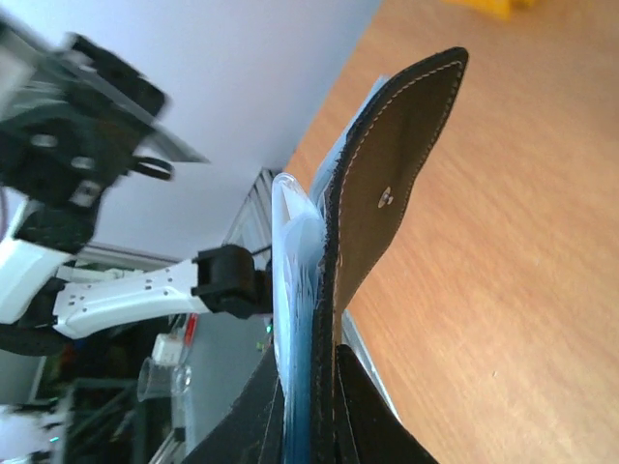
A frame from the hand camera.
Prompt: Depth of pixel (86, 304) from the viewer (inches)?
Response: 19.0

Prompt: What's the z-distance of pixel (277, 157) from the camera (inches)?
Response: 30.8

Prompt: Estimate the distance between the camera and pixel (427, 80). Answer in inches.
Response: 4.3

